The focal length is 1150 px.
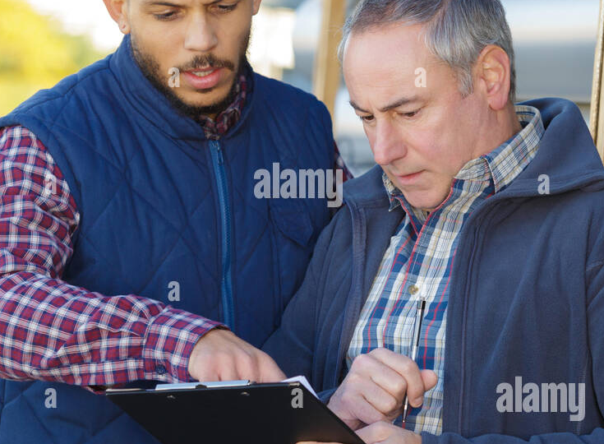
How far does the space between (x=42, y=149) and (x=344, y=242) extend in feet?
2.39

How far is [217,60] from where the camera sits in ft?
8.66

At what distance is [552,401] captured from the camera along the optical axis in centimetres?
222

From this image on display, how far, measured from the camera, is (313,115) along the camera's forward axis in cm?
305

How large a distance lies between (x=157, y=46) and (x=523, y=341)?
107 cm

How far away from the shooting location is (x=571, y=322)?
7.30 ft

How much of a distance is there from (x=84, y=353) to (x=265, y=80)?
3.40 feet

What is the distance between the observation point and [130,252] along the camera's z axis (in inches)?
102

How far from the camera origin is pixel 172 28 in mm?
2617

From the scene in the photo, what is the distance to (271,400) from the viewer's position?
6.55 feet

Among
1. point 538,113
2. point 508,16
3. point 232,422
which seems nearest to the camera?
point 232,422

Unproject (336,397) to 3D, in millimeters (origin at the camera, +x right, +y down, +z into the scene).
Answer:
(70, 354, 2318)

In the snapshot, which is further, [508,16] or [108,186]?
[508,16]

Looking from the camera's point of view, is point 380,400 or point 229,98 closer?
point 380,400

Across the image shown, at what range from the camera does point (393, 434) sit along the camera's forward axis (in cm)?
213

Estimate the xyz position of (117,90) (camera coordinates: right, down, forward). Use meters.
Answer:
(-0.44, -0.31, 2.72)

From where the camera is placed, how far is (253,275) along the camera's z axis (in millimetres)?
2718

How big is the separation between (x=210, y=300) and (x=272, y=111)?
0.56 meters

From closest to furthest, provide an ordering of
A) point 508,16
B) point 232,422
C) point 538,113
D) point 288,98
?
1. point 232,422
2. point 538,113
3. point 288,98
4. point 508,16

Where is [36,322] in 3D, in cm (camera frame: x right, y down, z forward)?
(-53, 20, 230)

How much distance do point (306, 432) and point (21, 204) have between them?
81 cm

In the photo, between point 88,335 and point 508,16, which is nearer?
point 88,335

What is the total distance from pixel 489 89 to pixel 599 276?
1.58ft
